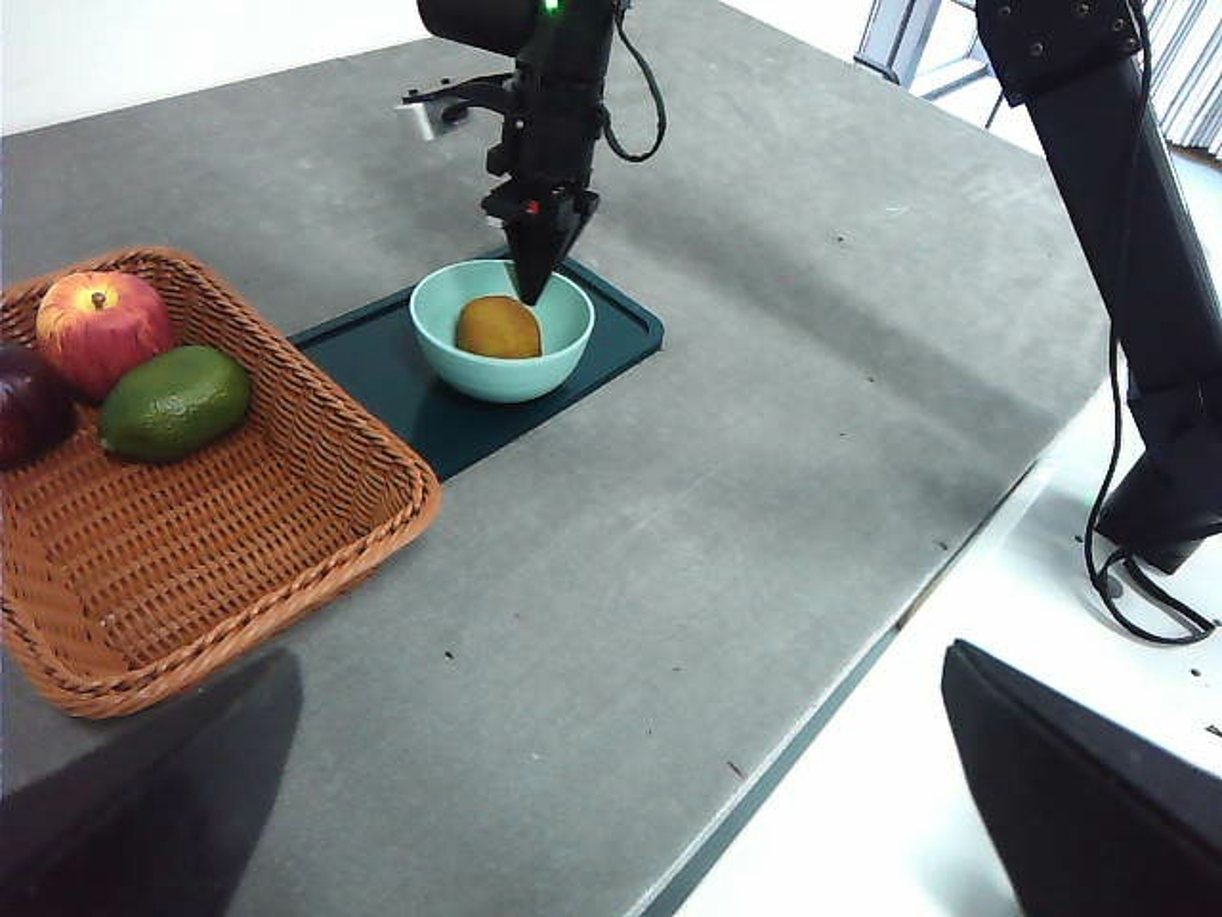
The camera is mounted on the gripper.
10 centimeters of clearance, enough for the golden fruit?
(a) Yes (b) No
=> a
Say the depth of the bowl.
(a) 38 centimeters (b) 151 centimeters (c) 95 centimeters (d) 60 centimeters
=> d
